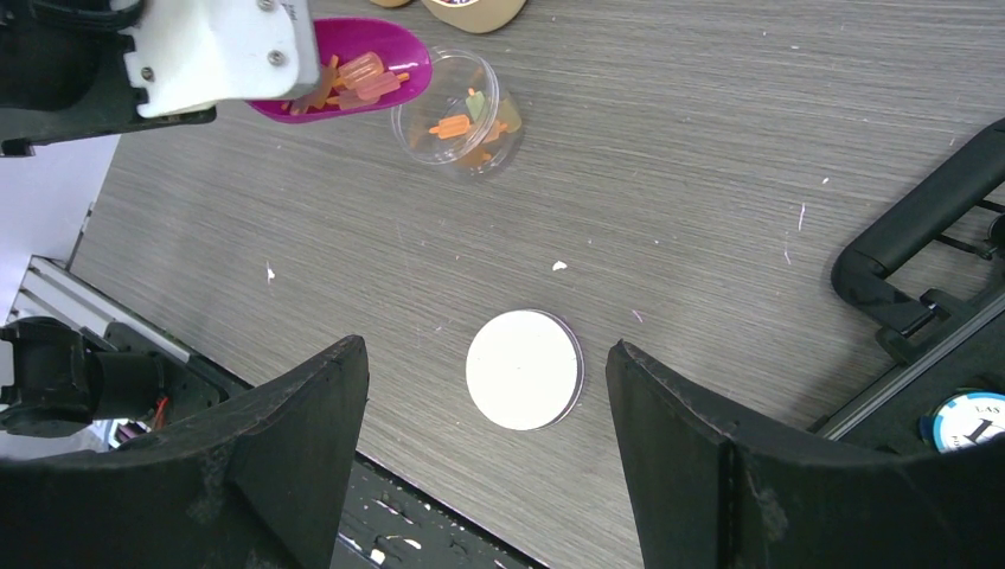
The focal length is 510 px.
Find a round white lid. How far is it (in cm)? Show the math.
Position in the image: (525, 356)
Edge pixels: (524, 309), (524, 429)
Span in the image = 429 - 309 = 120 px
True span ≈ 8.1 cm
Distance = focal length · true span / span in the image = 510 · 8.1 / 120 = 34.4 cm
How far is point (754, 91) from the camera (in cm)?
32.8
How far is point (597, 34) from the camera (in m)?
0.38
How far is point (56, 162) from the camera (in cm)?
64.0
